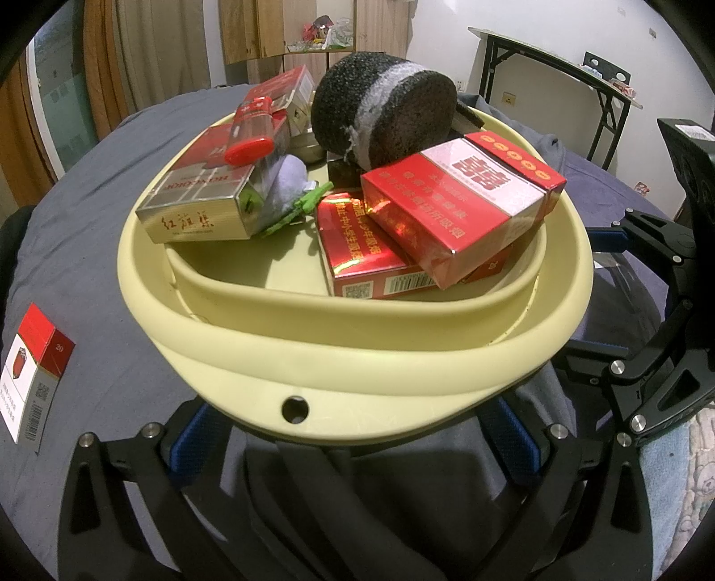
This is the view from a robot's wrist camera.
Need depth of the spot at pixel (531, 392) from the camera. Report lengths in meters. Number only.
0.09

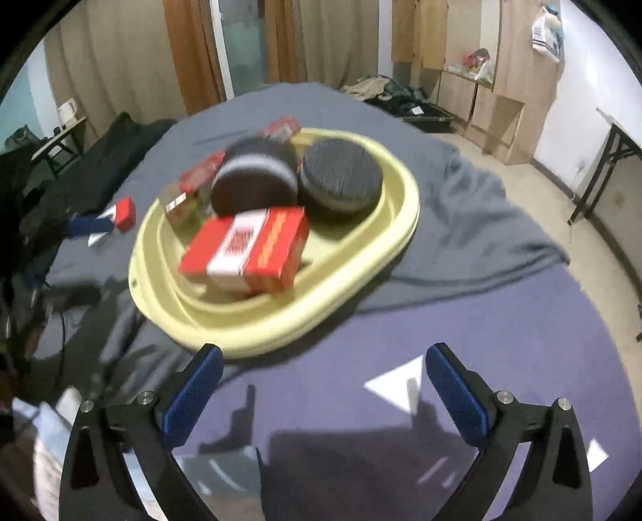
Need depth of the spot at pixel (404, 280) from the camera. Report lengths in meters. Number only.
0.19

